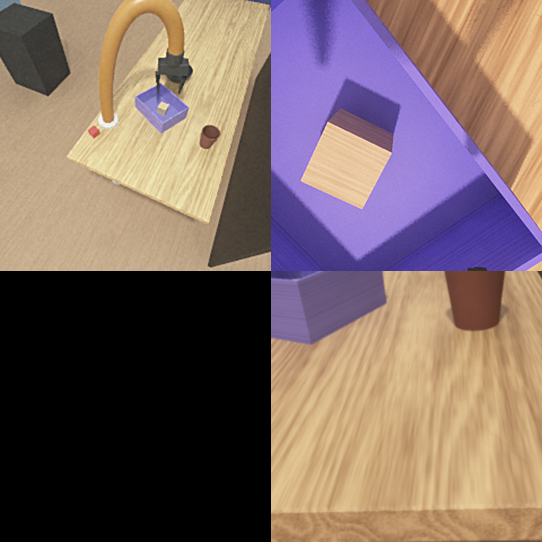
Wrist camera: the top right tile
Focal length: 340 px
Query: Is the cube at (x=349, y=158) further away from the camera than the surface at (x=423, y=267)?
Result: nope
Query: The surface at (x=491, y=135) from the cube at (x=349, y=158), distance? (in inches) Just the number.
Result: 3.9
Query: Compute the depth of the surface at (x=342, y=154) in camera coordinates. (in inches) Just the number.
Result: 7.3
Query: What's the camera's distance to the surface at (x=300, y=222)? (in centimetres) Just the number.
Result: 24.1
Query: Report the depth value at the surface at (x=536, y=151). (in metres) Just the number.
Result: 0.232
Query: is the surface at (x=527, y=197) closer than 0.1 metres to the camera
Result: nope
